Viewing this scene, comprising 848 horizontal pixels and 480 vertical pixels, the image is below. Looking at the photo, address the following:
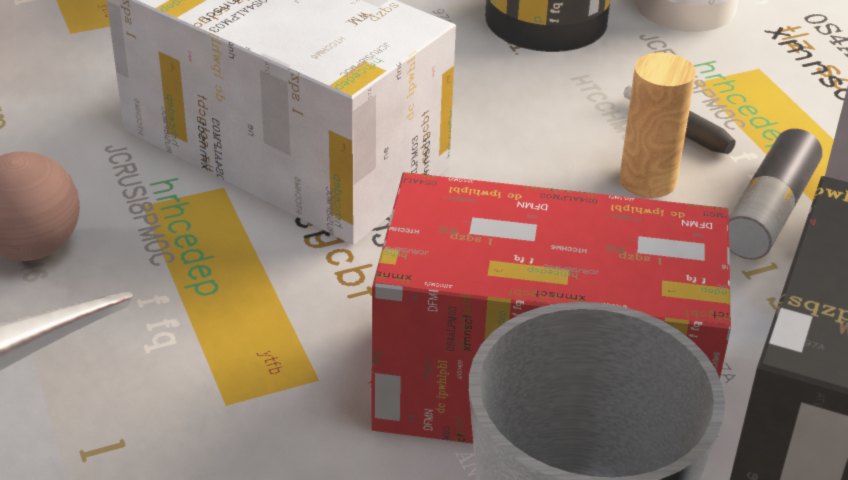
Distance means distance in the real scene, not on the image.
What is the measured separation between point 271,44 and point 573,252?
0.528ft

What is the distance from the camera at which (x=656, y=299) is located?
0.461 m

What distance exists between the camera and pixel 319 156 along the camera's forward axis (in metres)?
0.568

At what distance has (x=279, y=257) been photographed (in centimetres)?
57.8

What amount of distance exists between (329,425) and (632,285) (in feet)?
0.396

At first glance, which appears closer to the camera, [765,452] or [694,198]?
[765,452]

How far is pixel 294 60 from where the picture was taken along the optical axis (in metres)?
0.556

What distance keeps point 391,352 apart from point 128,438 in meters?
0.099

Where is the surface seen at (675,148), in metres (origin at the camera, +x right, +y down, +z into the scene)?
(0.104, -0.038, 0.600)

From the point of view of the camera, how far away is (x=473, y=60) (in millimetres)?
693

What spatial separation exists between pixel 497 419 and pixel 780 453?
0.145m

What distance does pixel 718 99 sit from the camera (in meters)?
0.672

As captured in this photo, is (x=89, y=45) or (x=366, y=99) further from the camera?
(x=89, y=45)

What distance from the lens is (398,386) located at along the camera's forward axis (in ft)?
1.610

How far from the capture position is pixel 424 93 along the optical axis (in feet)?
1.909

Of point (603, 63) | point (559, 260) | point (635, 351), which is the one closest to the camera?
point (635, 351)

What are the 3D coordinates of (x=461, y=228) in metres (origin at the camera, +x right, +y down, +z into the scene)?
(0.013, -0.004, 0.486)
